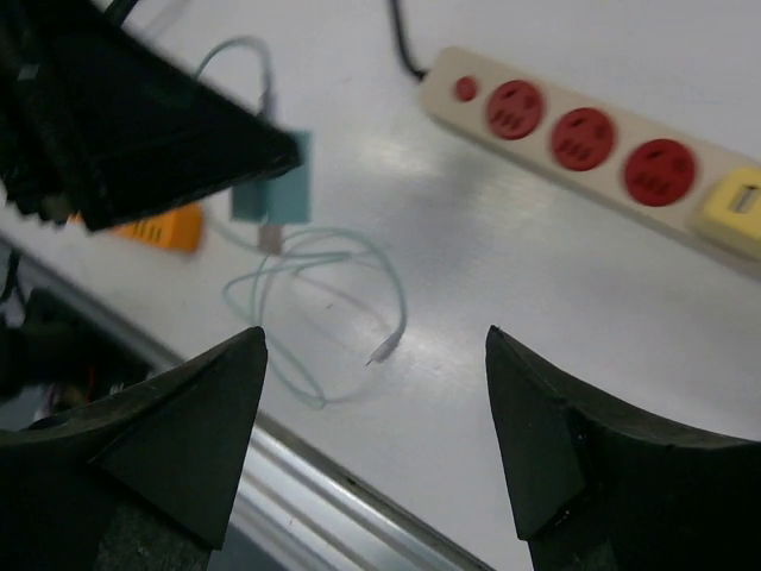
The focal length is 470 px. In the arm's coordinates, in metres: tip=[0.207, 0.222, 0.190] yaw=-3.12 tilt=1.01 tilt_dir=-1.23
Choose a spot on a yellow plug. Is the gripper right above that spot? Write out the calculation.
Yellow plug: pixel (728, 219)
Spot straight below the gripper: (508, 324)
Error right in the picture ≈ 0.112 m
Error up in the picture ≈ 0.049 m
Picture right, in the arm's axes = (cos(yaw), sin(yaw)) = (cos(-3.12), sin(-3.12)) = (-1.000, -0.022)
Picture up, in the arm's axes = (-sin(yaw), cos(yaw)) = (0.022, -1.000)
Move = error right · picture right + error up · picture up = 0.112 · (-1.000, -0.022) + 0.049 · (0.022, -1.000) = (-0.111, -0.051) m
Target = tip + move = (0.207, 0.222) + (-0.111, -0.051) = (0.096, 0.171) m
Distance to move = √((-0.111)² + (-0.051)²) = 0.122 m
Lined up (within 0.02 m)? 0.122 ≥ 0.02, so no
